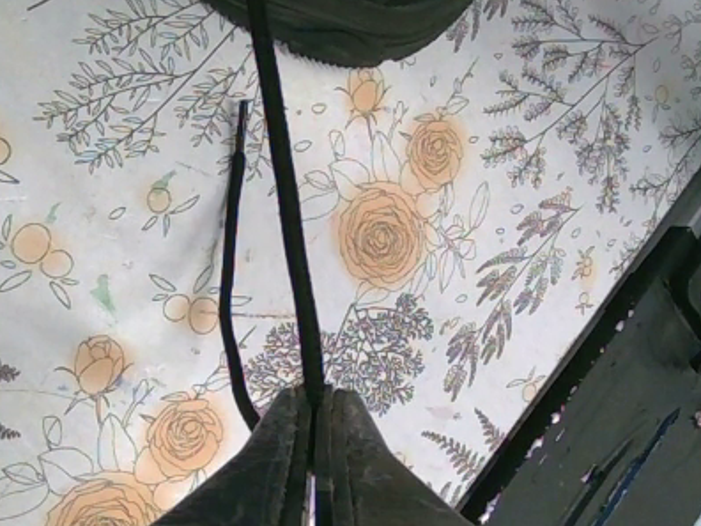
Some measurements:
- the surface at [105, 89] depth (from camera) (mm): 246
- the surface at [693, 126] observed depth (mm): 389
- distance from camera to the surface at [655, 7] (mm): 372
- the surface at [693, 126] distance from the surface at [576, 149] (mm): 82
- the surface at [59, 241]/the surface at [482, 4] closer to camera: surface at [59, 241]
